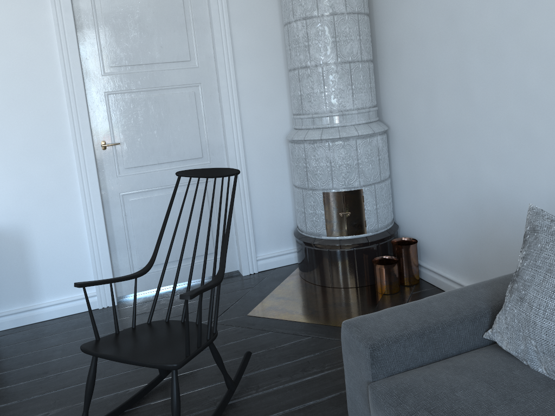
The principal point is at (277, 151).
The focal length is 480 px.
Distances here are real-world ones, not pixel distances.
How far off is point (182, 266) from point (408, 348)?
2.28m

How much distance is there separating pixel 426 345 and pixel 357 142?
5.44 ft

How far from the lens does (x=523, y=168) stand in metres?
2.33

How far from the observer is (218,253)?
367 cm

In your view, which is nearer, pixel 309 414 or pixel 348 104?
pixel 309 414

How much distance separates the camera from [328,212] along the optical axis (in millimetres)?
3220

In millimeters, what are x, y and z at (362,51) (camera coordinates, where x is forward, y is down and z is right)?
(3193, -665, 571)

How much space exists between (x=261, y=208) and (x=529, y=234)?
2.28 meters

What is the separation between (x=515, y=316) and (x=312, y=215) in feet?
5.99

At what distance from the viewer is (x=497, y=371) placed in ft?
4.98

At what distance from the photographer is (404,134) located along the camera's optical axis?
325 centimetres

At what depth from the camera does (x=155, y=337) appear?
6.75 feet

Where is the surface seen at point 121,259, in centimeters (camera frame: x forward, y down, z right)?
(343, 78, -112)

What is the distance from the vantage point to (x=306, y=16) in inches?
123

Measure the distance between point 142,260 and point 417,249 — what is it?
1.96 m

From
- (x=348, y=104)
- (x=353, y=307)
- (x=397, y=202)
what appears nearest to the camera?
(x=353, y=307)

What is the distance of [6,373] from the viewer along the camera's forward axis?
2598 mm

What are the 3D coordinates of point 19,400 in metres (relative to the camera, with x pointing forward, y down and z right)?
(2.33, 1.22, -1.26)

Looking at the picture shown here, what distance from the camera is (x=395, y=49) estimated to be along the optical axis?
10.5ft

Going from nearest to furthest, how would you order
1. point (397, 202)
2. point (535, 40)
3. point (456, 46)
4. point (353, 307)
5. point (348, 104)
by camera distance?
point (535, 40), point (456, 46), point (353, 307), point (348, 104), point (397, 202)

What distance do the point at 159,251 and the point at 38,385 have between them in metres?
1.22

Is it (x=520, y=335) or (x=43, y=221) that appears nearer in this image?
(x=520, y=335)

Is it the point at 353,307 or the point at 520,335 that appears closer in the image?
the point at 520,335
